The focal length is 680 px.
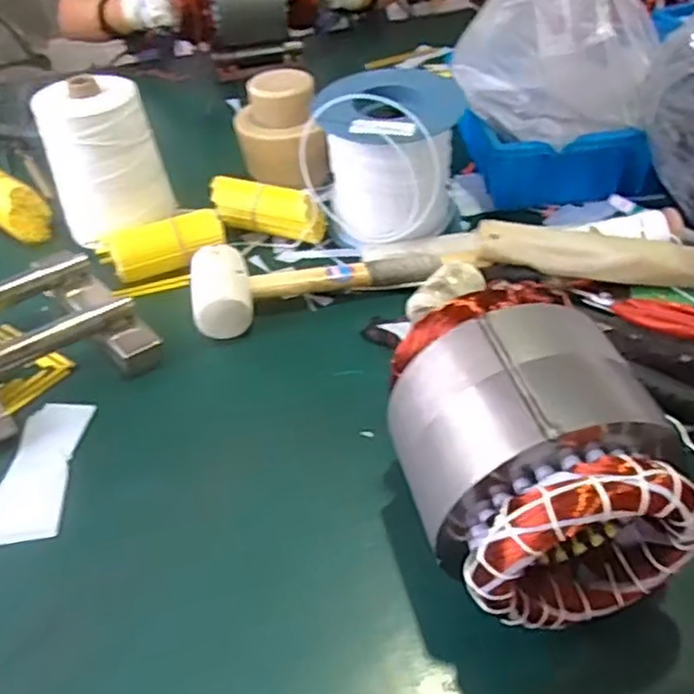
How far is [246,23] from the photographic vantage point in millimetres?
1013

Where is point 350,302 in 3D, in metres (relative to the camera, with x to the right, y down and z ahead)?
(0.003, -0.044, 0.672)

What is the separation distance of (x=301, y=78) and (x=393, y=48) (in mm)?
507

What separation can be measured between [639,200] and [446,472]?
0.52 m

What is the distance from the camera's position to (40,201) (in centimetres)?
80.6

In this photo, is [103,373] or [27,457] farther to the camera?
[103,373]

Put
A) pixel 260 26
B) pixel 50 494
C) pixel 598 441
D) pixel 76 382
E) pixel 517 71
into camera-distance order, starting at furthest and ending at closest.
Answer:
pixel 260 26
pixel 517 71
pixel 76 382
pixel 50 494
pixel 598 441

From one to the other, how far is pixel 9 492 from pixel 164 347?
0.18 m

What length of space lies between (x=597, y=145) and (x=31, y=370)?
1.945 feet

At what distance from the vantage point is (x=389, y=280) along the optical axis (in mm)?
675

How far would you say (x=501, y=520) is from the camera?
0.35 metres

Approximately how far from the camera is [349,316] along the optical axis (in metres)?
0.65

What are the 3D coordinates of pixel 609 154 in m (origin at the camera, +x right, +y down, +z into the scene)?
(0.270, -0.198, 0.710)

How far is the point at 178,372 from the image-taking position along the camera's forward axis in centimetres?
62.4

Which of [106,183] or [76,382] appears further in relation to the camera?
[106,183]

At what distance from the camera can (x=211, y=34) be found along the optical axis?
1.02m

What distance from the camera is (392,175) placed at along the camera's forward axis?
2.277ft

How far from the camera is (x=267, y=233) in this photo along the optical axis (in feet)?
2.48

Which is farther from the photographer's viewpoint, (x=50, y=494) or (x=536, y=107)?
(x=536, y=107)

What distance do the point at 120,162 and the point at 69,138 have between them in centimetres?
5.3

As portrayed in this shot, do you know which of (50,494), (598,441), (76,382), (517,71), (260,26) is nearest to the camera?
(598,441)

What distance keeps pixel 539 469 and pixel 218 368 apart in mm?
345

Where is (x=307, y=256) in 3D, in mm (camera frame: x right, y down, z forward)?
(-42, -97, 740)
